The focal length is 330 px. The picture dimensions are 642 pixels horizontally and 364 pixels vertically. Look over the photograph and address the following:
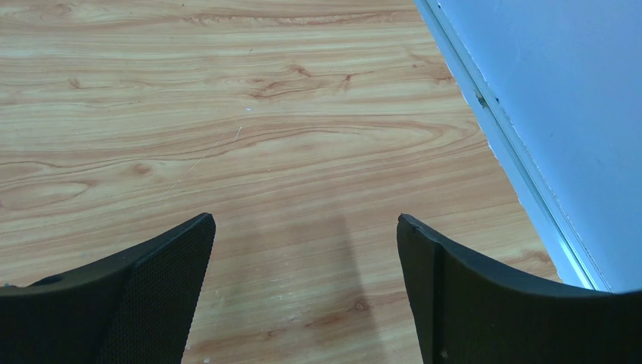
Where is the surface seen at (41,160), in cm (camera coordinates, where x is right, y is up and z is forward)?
(-16.8, 1.2, 19.6)

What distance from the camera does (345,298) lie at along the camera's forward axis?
19.3 centimetres

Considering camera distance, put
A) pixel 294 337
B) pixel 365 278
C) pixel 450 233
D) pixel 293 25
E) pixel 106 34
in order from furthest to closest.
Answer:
pixel 293 25 → pixel 106 34 → pixel 450 233 → pixel 365 278 → pixel 294 337

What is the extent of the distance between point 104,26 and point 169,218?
0.561 ft

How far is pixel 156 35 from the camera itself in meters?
0.256

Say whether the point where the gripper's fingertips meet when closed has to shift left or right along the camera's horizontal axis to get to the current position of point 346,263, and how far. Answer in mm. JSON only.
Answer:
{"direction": "right", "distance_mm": 24}

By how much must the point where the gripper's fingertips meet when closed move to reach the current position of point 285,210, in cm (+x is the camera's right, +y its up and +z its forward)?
(-1.5, 0.0, 6.2)

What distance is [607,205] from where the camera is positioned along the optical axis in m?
0.269

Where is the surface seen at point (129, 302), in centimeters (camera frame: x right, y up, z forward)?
(-4.9, -3.1, 8.3)

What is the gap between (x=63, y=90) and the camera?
0.220 m

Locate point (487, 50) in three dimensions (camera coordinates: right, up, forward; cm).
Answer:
(18.8, 14.3, 35.7)

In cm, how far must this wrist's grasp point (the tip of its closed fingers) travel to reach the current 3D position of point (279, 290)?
6.1

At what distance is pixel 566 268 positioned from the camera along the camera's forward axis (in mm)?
240

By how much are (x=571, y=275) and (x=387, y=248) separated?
0.147m

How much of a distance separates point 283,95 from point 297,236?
112mm

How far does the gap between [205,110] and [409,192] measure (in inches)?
6.19

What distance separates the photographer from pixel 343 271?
0.200 meters

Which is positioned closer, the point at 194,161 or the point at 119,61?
the point at 194,161

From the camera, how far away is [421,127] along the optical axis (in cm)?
26.3

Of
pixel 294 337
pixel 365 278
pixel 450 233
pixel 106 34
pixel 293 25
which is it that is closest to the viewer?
pixel 294 337

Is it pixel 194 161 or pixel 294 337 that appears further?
pixel 194 161

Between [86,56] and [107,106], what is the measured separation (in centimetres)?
4.9

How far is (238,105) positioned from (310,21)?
0.382ft

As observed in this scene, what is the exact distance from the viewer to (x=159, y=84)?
0.236 m

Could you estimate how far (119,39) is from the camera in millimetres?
248

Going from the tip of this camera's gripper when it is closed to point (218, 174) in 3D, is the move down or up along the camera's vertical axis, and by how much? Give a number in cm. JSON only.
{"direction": "up", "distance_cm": 2.3}

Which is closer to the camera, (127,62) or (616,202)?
(127,62)
